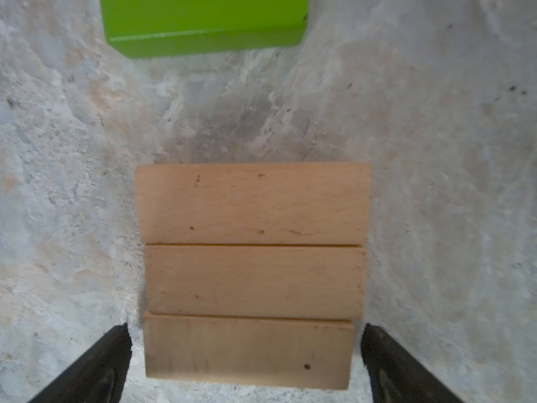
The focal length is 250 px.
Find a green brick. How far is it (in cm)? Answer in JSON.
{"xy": [177, 7], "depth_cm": 7.1}
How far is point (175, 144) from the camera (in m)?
0.093
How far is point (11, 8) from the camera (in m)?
0.088
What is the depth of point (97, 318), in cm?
10.7
